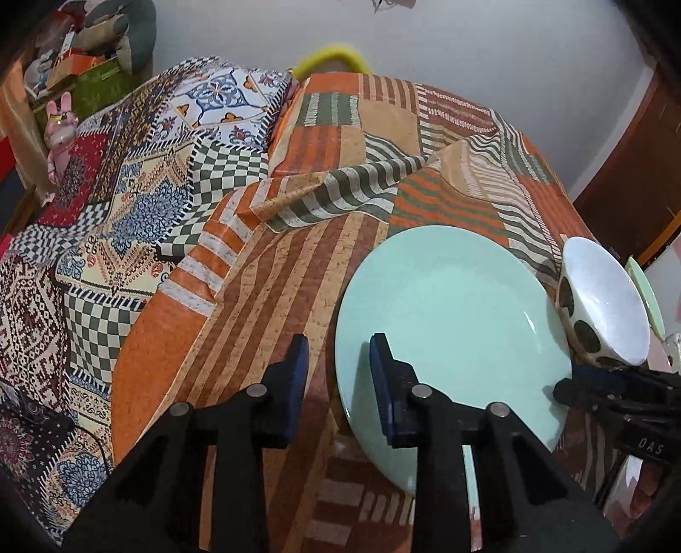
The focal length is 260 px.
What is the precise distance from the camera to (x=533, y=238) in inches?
8.92

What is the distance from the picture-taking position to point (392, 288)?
14.9 cm

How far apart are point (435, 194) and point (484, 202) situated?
78mm

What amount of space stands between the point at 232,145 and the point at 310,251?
0.250 meters

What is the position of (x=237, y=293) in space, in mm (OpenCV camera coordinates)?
(-75, 13, 179)

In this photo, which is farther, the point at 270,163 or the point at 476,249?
the point at 270,163

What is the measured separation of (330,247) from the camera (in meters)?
0.171

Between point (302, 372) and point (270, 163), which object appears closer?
point (302, 372)

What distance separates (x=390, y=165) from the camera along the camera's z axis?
27.3cm

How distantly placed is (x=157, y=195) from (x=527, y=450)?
0.408 metres

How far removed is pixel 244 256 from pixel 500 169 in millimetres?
417

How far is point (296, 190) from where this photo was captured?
0.214m

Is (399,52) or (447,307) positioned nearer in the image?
(447,307)

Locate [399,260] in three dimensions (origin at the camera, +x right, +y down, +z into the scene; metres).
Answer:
(0.035, -0.009, 0.155)

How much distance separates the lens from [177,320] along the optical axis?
0.543ft

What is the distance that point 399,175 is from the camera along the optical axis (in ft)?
0.900

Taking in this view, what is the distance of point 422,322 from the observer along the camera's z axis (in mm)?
147

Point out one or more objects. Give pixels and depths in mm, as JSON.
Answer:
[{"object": "green plate", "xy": [451, 323], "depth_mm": 151}]
